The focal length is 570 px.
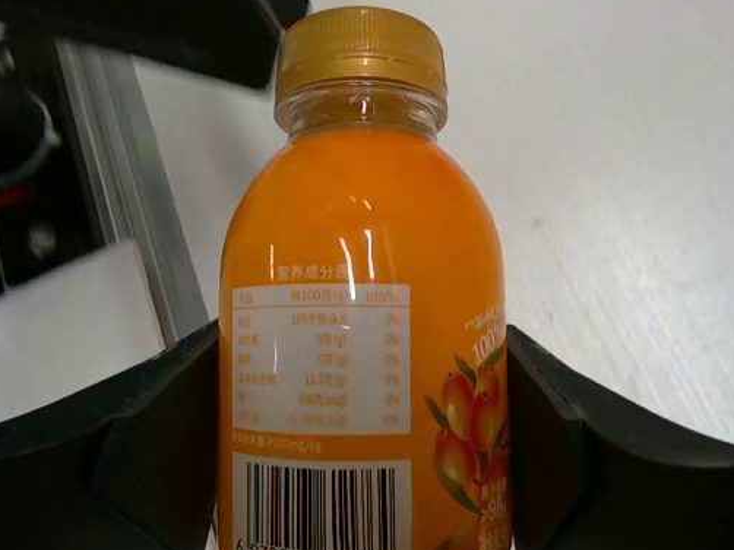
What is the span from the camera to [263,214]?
117 mm

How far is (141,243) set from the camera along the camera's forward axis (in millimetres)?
385

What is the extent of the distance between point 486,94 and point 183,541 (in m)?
0.310

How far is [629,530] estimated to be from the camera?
0.065 meters

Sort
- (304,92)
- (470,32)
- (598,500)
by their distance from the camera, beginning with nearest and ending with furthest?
(598,500), (304,92), (470,32)

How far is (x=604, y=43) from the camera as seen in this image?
1.117 feet

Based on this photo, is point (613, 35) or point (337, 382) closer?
point (337, 382)

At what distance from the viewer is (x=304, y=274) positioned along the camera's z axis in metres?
0.107

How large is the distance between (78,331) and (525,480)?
1.113 feet

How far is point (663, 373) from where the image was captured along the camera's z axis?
0.954 feet

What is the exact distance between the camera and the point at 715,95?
0.317 metres

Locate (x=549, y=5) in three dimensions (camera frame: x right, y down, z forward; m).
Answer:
(0.115, -0.171, 0.355)

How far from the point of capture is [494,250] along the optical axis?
123mm

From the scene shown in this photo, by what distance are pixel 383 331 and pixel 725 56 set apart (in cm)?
32.9

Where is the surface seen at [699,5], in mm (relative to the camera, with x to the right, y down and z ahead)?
(200, -162, 332)

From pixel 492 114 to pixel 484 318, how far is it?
0.262 metres

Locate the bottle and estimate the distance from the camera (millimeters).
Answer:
(363,400), 102 millimeters

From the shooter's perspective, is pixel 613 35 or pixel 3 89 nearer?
pixel 613 35
